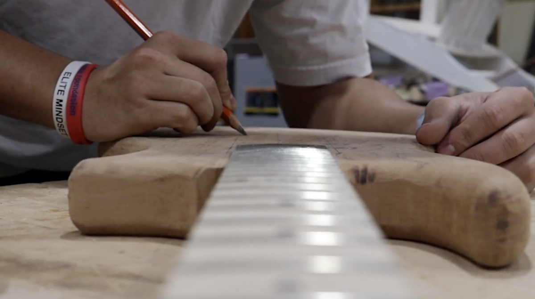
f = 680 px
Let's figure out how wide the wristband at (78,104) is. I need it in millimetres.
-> 12 millimetres
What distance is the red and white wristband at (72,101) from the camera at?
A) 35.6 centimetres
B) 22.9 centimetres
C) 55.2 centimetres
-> C)
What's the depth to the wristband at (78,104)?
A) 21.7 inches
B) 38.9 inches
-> A)
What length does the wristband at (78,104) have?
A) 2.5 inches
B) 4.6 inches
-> A)
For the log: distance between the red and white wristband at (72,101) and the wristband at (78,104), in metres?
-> 0.006 metres
